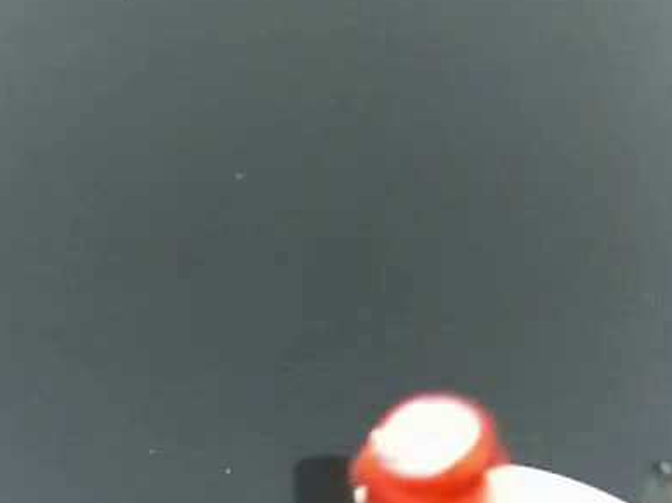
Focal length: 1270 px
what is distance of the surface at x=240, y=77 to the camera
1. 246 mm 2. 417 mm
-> 2. 417 mm
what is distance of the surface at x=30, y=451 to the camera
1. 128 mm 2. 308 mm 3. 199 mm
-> 2. 308 mm
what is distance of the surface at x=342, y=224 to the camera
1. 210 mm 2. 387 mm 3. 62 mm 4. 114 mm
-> 2. 387 mm
